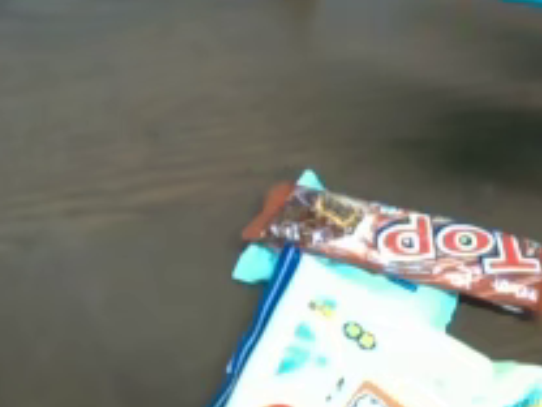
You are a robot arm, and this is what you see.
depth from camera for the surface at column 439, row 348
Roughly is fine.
427 mm
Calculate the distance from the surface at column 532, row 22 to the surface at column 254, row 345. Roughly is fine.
378 mm
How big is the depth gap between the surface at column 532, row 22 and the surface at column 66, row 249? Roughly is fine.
125 mm
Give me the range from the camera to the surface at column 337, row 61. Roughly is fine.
635 mm
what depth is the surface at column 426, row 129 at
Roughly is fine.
583 mm
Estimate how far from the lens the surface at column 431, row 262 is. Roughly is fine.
464 mm
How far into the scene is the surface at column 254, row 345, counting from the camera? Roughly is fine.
432 mm
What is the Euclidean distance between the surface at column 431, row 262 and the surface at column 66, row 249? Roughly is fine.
219 mm
